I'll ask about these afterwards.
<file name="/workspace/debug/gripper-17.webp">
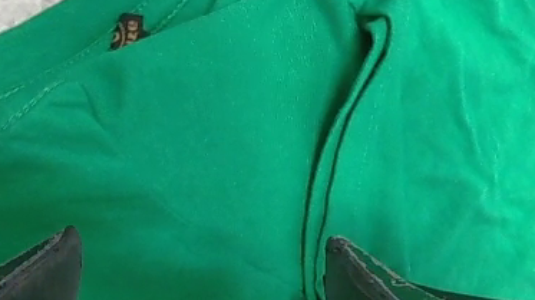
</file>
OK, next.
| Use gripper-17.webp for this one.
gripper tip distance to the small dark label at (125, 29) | 8 centimeters. |
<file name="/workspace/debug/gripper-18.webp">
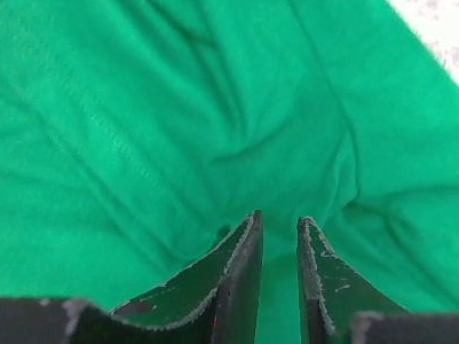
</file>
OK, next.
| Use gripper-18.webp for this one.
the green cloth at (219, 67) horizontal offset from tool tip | 3 centimeters to the left. |
